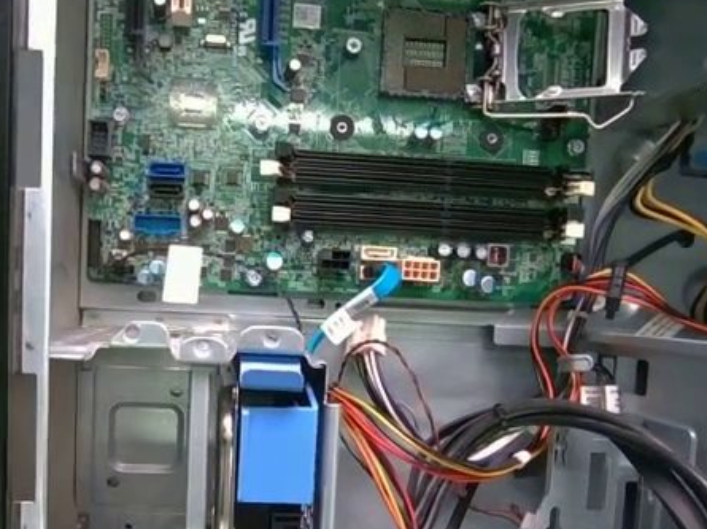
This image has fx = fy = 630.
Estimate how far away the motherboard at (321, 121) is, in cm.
30.7
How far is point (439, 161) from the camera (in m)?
0.30
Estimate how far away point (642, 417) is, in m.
0.27
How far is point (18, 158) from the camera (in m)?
0.15
